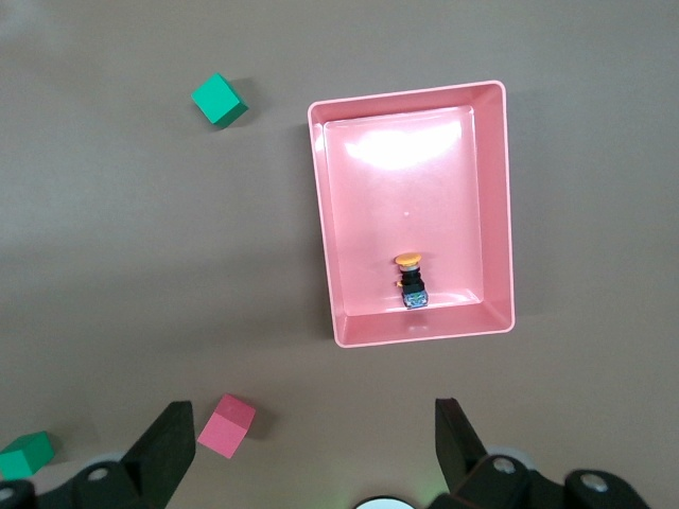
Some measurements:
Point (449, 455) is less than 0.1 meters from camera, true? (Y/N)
N
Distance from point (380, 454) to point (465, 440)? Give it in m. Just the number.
0.645
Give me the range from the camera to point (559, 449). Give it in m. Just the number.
0.683
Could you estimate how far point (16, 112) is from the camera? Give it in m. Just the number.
0.604
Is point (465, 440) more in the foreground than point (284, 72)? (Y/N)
Y
